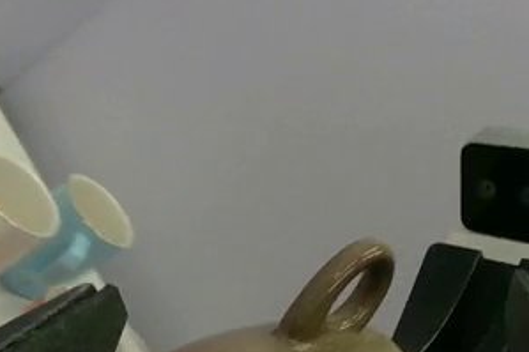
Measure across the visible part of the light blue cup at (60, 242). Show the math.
Physical size: about 12.9 cm
Endpoints: (6, 286), (115, 198)
Size in pixels = sqrt((115 - 6)^2 + (286 - 198)^2) = 140 px
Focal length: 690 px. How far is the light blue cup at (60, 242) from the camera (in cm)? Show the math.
Distance = focal length * physical size / size in pixels = 690 * 12.9 / 140 = 63.6 cm
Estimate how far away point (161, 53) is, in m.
0.861
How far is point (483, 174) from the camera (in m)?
0.284
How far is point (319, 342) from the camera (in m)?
0.188
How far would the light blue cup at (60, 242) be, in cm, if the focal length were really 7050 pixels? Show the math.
Distance = focal length * physical size / size in pixels = 7050 * 12.9 / 140 = 649.6 cm
